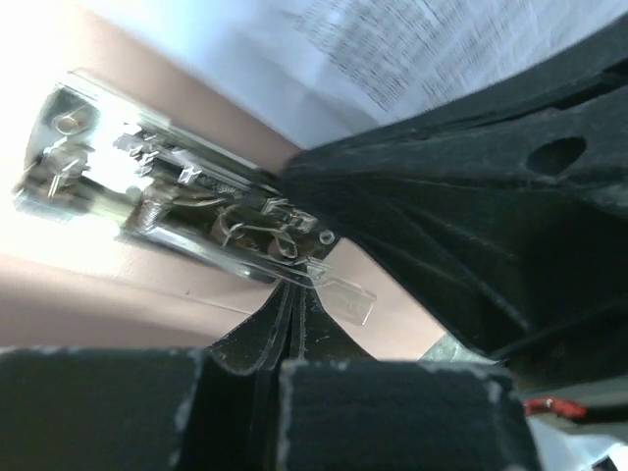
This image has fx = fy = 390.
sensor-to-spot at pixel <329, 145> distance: 106 millimeters
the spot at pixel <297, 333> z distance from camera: 88 millimeters
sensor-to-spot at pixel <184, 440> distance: 32 millimeters
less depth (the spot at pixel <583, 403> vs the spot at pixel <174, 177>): the spot at pixel <583, 403>
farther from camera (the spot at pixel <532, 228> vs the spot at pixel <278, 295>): the spot at pixel <278, 295>
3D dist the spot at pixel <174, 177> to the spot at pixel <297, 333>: 56 millimeters
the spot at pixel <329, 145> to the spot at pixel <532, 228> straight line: 54 millimeters
